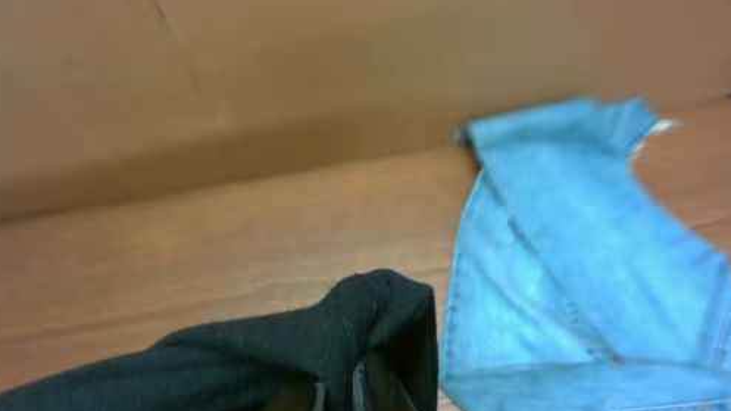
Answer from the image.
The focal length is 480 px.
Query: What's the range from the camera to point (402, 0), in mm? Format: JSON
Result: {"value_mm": 432}
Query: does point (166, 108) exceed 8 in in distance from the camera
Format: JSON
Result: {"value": true}
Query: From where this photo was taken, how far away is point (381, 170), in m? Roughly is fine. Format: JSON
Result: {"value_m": 0.63}
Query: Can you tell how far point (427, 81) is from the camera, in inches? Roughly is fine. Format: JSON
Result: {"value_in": 21}
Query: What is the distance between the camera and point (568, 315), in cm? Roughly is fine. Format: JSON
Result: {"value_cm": 52}
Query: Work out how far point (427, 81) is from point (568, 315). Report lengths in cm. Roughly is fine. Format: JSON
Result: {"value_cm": 29}
